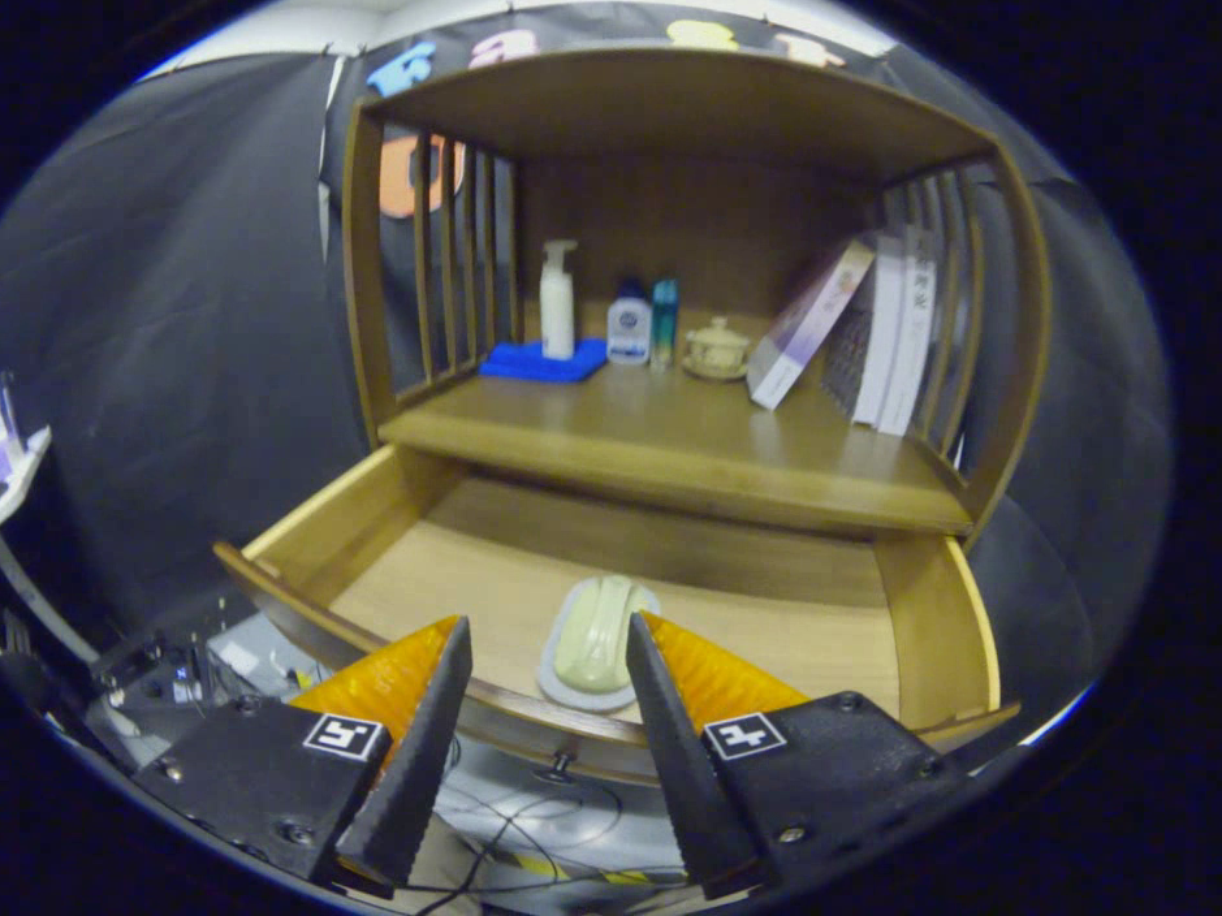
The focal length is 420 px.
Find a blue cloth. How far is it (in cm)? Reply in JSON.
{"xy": [514, 361], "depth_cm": 51.9}
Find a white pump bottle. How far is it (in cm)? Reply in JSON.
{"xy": [555, 280], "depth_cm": 51.2}
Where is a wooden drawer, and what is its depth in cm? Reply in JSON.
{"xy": [427, 540], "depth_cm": 40.0}
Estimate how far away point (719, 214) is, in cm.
44.6
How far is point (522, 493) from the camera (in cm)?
47.8
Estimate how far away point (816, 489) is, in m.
0.261
